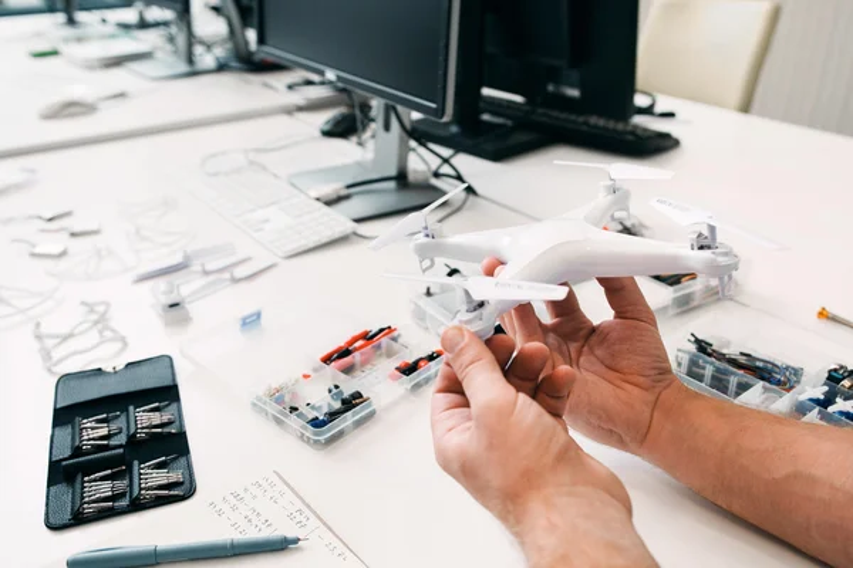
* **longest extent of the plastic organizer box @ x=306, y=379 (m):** 0.22
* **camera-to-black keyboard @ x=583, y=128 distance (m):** 1.49
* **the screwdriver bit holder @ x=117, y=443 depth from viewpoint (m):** 0.91
